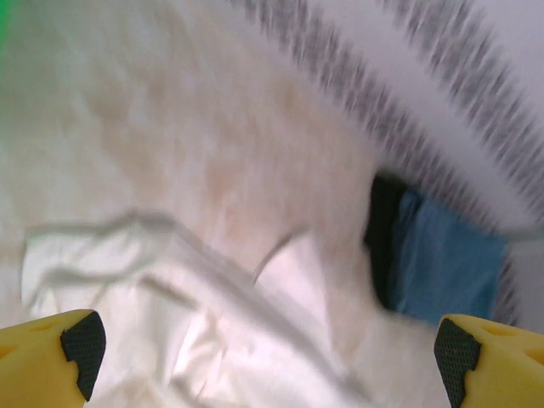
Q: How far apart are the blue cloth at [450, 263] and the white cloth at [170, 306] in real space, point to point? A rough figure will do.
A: 492 mm
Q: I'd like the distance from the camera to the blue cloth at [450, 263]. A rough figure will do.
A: 579 mm
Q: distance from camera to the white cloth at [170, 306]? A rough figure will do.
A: 309 mm
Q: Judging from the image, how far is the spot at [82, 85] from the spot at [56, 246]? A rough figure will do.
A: 145 mm
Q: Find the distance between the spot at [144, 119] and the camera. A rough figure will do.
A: 332 mm
